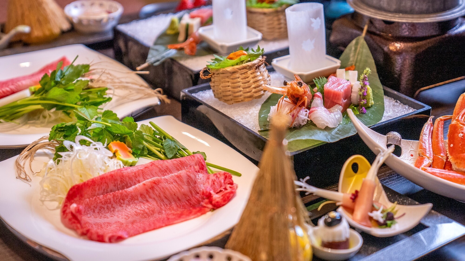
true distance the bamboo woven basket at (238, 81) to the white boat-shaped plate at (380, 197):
255 millimetres
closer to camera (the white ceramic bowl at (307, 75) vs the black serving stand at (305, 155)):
The black serving stand
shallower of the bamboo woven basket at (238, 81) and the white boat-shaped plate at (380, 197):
The white boat-shaped plate
